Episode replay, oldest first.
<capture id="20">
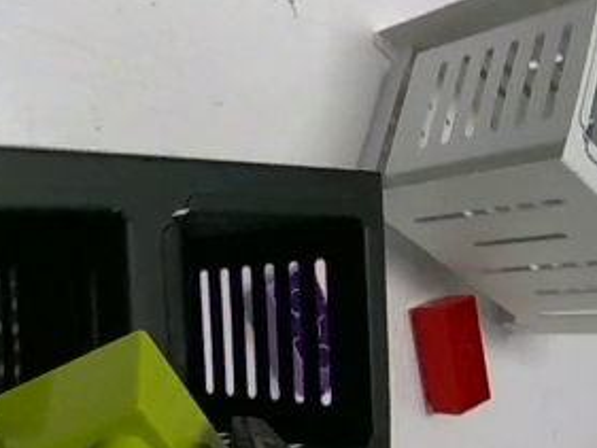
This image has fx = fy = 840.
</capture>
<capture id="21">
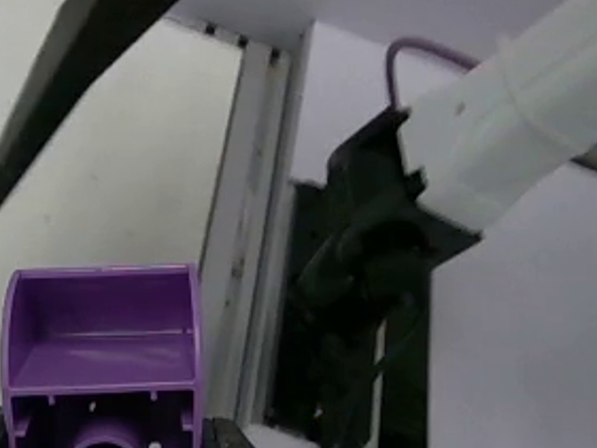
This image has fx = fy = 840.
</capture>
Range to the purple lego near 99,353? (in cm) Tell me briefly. Approximately 14.1 centimeters.
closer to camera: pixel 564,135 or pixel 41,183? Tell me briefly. Pixel 564,135, by the look of it.
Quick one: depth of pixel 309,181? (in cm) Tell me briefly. Maybe 64.2 centimeters.
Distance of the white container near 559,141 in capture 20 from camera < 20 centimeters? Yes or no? No.
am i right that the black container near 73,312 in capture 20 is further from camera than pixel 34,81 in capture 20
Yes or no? No.
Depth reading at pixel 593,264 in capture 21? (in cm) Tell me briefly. Close to 73.6 centimeters.
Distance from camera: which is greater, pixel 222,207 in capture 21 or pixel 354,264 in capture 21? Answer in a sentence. It's pixel 222,207 in capture 21.
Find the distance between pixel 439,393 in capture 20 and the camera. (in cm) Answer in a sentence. It's 50.0 centimeters away.
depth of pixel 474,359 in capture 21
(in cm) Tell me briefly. Maybe 61.8 centimeters.
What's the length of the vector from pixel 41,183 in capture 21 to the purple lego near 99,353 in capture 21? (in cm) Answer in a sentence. The distance is about 42.8 centimeters.
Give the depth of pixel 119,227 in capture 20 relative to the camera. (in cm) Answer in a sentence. I'd estimate 22.0 centimeters.
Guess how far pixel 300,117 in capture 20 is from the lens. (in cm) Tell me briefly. Approximately 45.5 centimeters.
